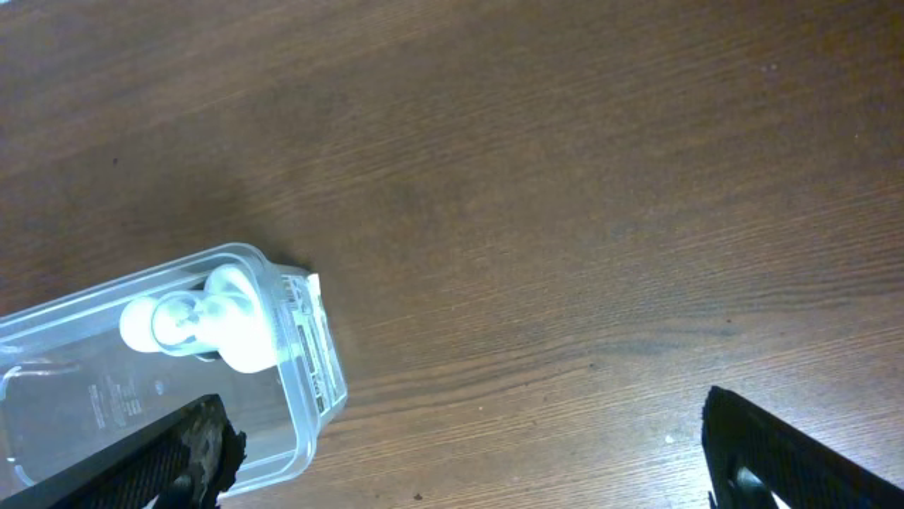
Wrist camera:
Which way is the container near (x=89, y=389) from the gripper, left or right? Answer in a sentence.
To center on the container near (x=89, y=389), the arm must translate left.
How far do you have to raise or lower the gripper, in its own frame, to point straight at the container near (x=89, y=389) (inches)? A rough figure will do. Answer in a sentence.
The up/down offset of the container near (x=89, y=389) from the tool axis, in the end effector's frame, is 7 in down.
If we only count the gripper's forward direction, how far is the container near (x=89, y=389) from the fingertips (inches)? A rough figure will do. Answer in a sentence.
Along where the gripper points, the separation between its tips and the container near (x=89, y=389) is 8 in.
